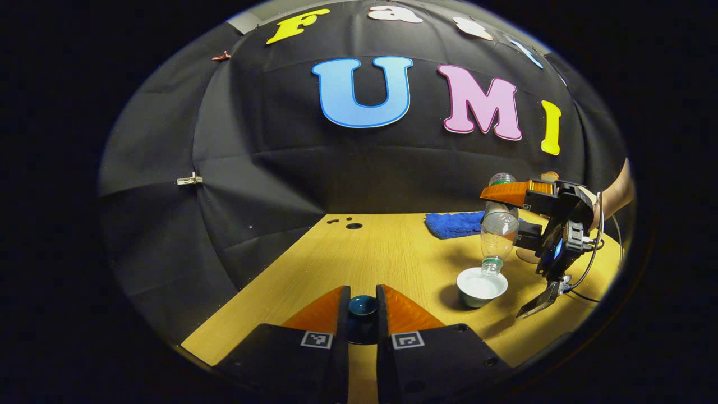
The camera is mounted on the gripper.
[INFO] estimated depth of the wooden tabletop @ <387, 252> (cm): 41
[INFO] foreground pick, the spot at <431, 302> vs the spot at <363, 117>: spot at <431, 302>
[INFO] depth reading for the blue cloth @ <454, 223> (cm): 48
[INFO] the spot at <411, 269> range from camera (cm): 33
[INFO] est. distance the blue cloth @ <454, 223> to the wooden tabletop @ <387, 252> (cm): 24
